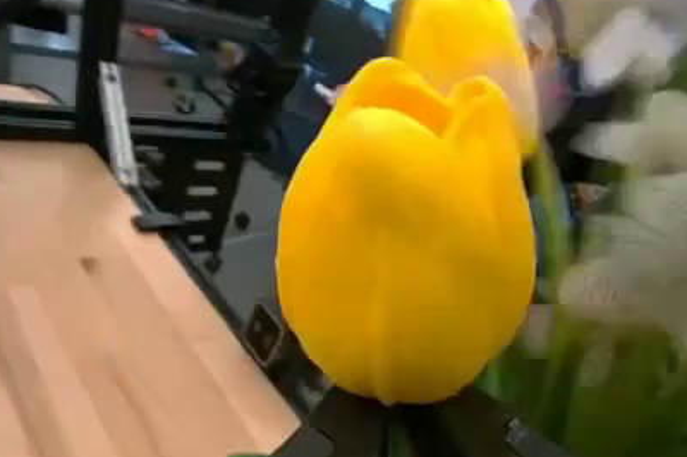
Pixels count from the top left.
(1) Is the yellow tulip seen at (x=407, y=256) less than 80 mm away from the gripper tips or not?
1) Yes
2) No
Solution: 1)
